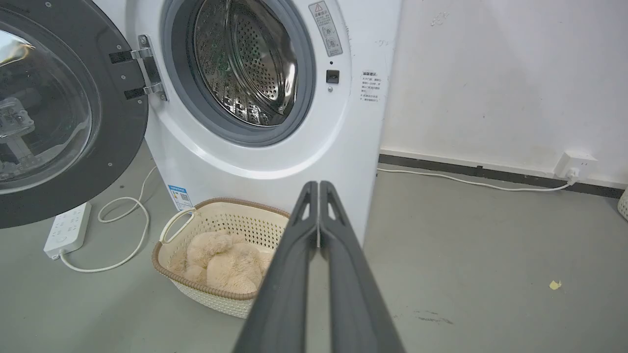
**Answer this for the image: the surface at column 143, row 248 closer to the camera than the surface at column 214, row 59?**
Nope

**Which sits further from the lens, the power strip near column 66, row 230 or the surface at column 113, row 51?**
power strip near column 66, row 230

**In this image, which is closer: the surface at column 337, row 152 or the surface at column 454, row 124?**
surface at column 337, row 152

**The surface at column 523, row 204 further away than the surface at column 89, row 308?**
Yep

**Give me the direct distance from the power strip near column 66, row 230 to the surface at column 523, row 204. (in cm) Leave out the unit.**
153.5

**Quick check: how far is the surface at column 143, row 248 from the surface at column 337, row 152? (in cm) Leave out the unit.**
65.3

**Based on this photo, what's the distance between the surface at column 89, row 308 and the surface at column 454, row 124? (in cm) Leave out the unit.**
122.8

